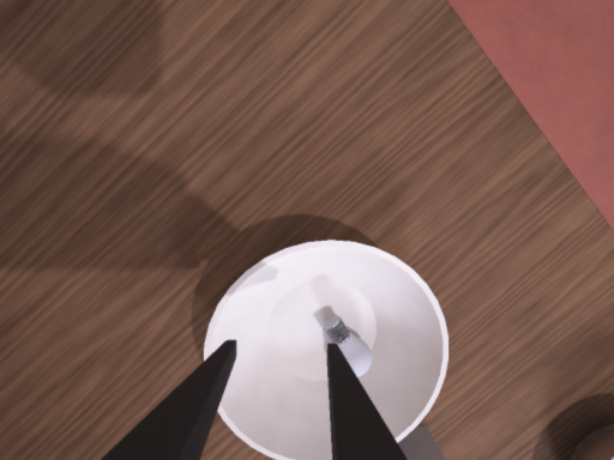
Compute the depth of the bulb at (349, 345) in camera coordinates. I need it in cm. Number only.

17.6

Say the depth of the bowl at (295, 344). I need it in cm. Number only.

19.4

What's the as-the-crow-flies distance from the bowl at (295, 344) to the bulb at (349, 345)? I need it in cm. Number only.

3.6

